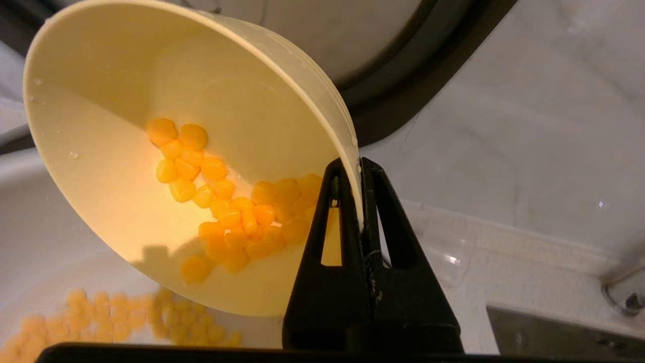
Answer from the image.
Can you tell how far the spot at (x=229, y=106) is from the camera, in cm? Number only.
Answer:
16.5
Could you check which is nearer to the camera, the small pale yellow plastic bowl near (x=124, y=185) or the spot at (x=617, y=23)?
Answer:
small pale yellow plastic bowl near (x=124, y=185)
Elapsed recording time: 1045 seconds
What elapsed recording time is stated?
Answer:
1045 seconds
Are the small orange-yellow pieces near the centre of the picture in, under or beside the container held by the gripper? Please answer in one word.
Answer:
In
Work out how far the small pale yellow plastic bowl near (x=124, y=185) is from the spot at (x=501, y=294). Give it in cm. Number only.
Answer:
45.1
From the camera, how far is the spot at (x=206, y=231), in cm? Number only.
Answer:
18.2
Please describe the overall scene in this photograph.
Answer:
A black two-fingered gripper holds the rim of a tilted, pale yellow bowl containing small orange-yellow pieces that resemble corn kernels. More of the same pieces lie on a white surface at the lower left. A pale marbled surface and part of a metal-edged, sink-like recess are visible on the right.
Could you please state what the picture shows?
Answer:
The picture shows a black gripper holding a tilted pale yellow bowl with small orange-yellow, kernel-like pieces inside it.
